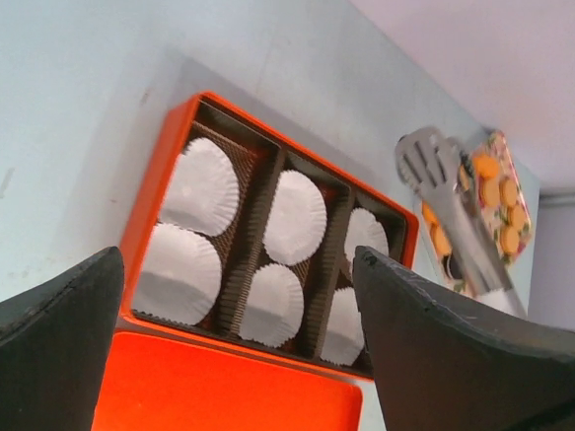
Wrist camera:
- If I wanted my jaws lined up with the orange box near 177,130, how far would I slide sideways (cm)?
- 5.2 cm left.
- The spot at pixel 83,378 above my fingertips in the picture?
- No.
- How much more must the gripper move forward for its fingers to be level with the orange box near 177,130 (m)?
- 0.193 m.
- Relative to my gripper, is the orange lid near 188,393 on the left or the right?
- Left.
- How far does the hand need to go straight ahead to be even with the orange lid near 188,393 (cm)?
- 3.3 cm.
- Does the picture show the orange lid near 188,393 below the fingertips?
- Yes.
